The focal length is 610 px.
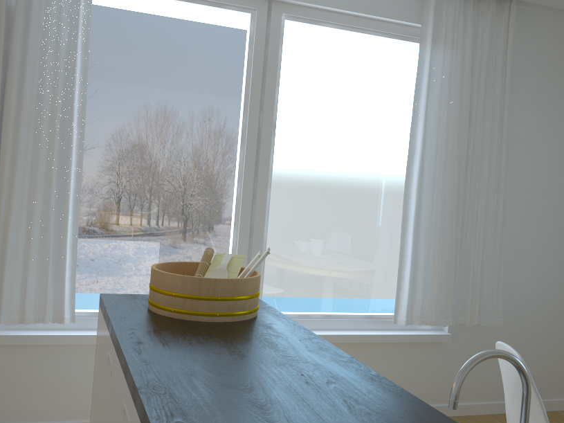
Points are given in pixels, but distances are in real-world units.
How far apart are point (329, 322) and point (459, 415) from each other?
1131 millimetres

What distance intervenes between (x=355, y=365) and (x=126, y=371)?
571mm

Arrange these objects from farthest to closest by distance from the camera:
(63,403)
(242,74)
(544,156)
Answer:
(544,156)
(242,74)
(63,403)

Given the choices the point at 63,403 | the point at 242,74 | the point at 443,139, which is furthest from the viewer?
the point at 443,139

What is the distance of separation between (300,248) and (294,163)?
1.70 feet

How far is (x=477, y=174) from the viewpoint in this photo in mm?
3924

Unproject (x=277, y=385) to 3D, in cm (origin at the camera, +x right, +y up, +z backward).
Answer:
(-1, -39, -137)

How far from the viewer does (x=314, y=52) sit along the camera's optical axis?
12.0 feet

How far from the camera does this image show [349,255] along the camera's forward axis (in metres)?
3.83

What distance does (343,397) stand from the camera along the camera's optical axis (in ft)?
4.37

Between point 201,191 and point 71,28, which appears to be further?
point 201,191

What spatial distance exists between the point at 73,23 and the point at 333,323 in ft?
7.41

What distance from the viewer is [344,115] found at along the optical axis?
3756 millimetres

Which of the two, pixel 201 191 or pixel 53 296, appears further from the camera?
pixel 201 191

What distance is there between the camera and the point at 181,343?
1.65 meters

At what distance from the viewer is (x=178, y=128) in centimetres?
340

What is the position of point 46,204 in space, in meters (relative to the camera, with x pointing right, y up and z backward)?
(-1.17, 0.03, -3.00)

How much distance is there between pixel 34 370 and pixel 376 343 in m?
1.98

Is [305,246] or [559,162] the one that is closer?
[305,246]

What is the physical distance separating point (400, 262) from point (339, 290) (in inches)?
16.2

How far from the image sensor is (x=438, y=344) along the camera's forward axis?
3.99m

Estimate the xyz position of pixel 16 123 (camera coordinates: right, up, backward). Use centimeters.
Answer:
(-130, 43, -293)

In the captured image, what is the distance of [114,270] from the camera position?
332 cm
